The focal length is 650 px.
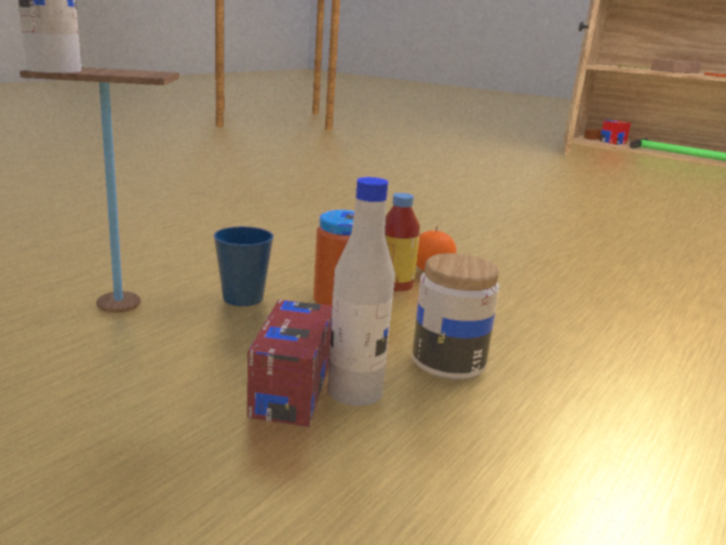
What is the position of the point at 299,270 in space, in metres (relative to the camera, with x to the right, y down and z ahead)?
(-0.100, -0.002, 1.016)

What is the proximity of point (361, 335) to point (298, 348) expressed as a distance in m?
0.07

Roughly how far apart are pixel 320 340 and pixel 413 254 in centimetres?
34.7

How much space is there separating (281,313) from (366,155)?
1280 mm

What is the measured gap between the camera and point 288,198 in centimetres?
140.8

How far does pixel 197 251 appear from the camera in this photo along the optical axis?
106.1cm

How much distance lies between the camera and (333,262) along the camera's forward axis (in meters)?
0.86

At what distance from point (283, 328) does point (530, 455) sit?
26.8 centimetres

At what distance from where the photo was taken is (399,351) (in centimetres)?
79.4

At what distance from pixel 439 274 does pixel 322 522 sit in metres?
0.30

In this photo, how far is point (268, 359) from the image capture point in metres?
0.61

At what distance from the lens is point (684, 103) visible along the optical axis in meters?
2.28

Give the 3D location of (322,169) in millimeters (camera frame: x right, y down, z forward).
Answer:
(-107, -270, 1697)

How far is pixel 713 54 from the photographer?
7.204ft

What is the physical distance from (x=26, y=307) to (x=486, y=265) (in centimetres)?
58.5

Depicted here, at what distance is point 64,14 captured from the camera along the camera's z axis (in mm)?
688

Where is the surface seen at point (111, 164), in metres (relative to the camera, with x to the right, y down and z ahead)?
(-0.309, -0.132, 0.779)

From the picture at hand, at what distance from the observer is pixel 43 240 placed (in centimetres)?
105.3
